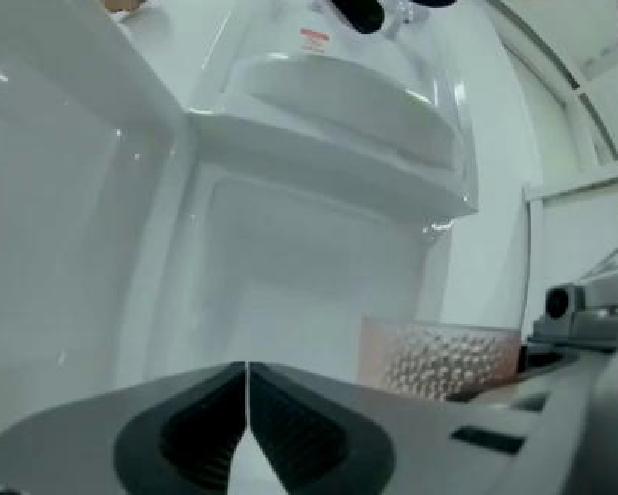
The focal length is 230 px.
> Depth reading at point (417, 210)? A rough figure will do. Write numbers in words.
Two hundred forty millimetres
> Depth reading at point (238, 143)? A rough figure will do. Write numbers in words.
One hundred seventy-eight millimetres
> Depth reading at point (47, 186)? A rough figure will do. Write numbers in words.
Seventy-three millimetres
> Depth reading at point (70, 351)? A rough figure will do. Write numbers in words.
Ninety-seven millimetres
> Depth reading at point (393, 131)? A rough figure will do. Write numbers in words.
One hundred eighty millimetres
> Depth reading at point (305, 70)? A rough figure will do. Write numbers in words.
One hundred forty-nine millimetres
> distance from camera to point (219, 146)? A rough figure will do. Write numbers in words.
One hundred eighty millimetres
